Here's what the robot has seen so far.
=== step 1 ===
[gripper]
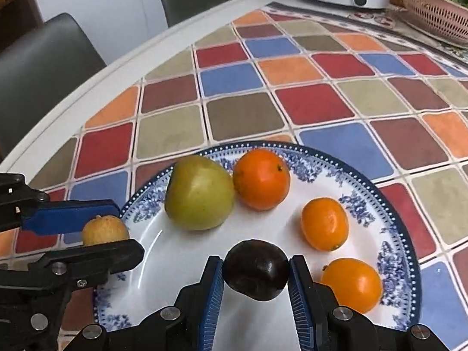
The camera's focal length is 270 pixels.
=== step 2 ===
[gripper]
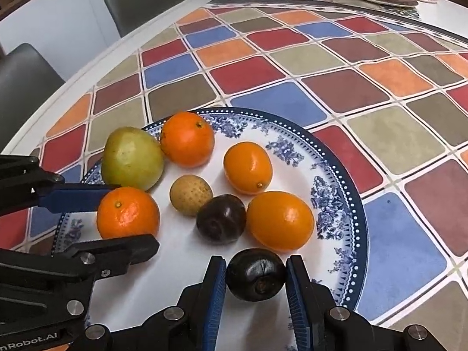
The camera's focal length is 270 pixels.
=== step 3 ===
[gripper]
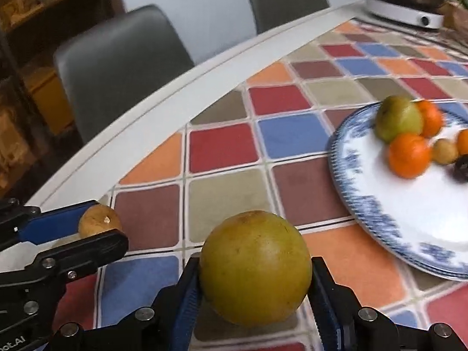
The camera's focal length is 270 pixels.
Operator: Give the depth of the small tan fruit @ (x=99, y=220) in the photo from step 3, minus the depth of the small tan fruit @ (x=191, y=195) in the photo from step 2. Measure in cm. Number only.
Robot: -3.6
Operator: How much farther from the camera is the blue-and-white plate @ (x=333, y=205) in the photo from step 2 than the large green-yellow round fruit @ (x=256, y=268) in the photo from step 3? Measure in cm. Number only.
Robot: 6.6
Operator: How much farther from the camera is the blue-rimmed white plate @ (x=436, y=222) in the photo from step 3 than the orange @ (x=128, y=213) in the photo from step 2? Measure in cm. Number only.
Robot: 3.4
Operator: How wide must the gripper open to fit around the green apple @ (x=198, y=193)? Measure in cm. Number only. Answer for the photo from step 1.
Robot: 4.3
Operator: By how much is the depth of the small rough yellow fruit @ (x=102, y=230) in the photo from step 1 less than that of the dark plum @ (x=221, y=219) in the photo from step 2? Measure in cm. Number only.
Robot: 2.3
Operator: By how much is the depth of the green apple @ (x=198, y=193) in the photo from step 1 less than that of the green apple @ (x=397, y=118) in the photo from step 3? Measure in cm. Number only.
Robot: 5.5
